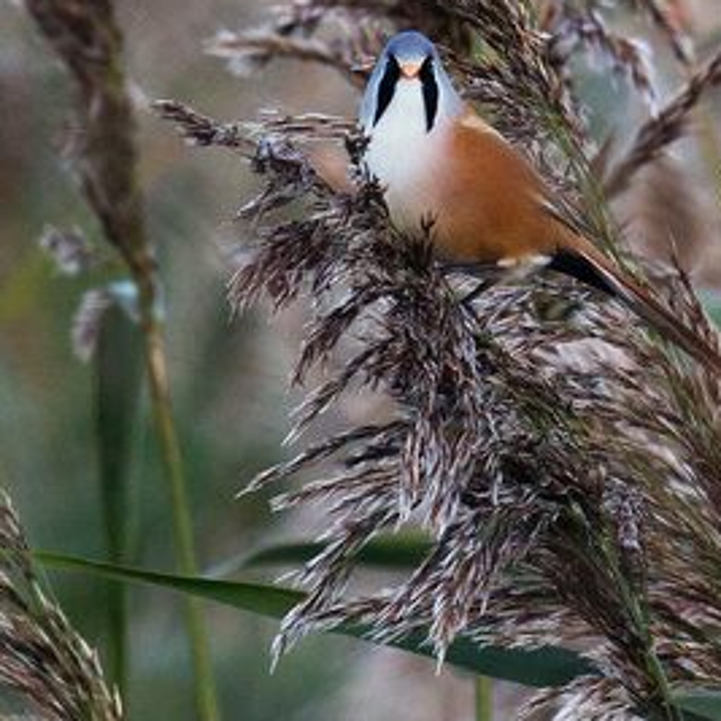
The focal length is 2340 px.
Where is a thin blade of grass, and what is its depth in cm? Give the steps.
Position in the image: (284, 598)
Edges: (36, 554), (587, 673)
Span in pixels = √((587 - 36)² + (673 - 554)²) = 564 px
Actual span ≈ 16.4 cm
Distance = focal length · actual span / span in pixels = 2340 · 16.4 / 564 = 68.0 cm
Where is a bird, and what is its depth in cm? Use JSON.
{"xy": [484, 190], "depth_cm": 69.8}
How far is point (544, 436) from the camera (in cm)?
65.3
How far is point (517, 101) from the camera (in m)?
0.69
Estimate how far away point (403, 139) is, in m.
0.69
